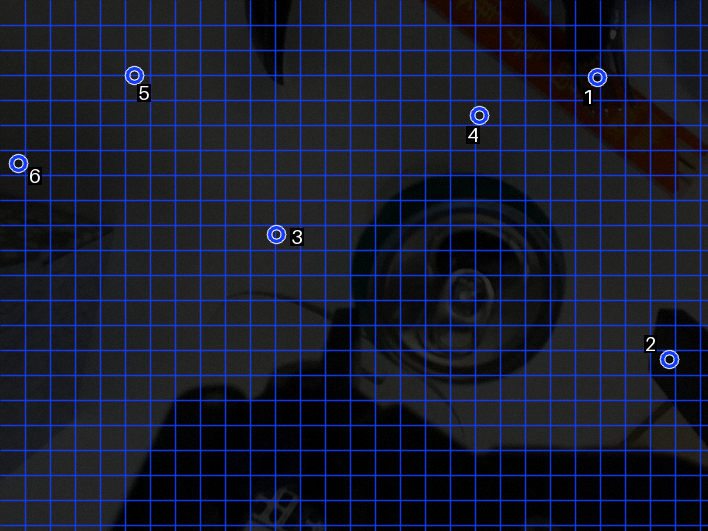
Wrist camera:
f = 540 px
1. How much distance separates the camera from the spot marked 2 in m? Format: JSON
{"result_m": 0.141}
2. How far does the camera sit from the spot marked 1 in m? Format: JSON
{"result_m": 0.241}
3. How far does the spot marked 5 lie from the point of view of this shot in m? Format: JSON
{"result_m": 0.265}
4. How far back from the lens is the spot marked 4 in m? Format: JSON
{"result_m": 0.258}
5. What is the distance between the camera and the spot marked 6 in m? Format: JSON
{"result_m": 0.278}
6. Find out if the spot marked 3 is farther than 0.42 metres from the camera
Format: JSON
{"result": false}
